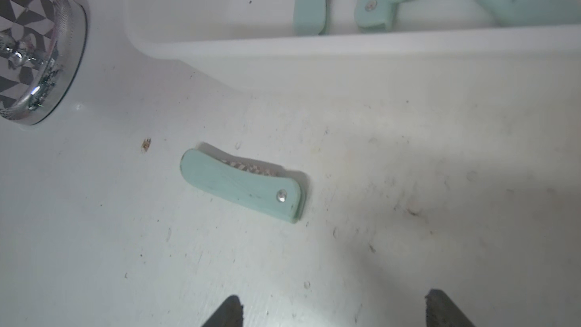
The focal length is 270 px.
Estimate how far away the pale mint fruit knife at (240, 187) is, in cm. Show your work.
Physical size ≈ 2.3 cm
Endpoints: (235, 202), (248, 165)
Size in pixels = √((248 − 235)² + (202 − 165)²) = 39 px
Distance from the camera = focal length × physical size ÷ size in pixels = 270 × 2.3 ÷ 39 = 15.9 cm
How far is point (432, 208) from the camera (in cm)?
12.1
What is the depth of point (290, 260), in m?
0.14
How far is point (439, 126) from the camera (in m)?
0.13
